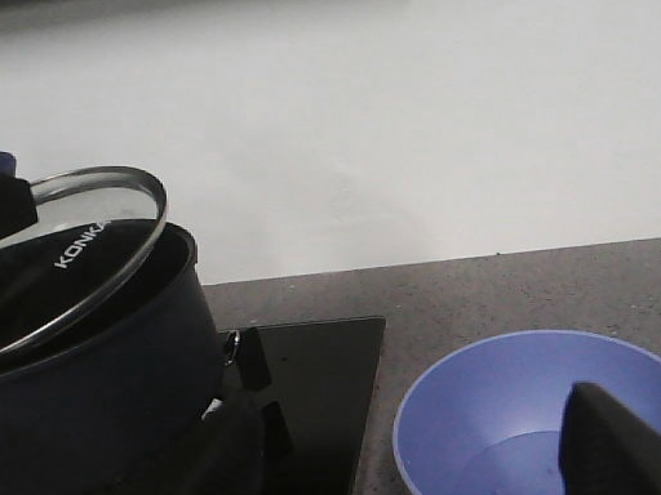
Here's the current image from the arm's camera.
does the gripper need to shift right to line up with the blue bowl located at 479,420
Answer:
yep
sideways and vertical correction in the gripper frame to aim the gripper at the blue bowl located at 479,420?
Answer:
1.6 in right, then 6.0 in down
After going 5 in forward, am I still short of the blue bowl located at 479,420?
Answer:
yep
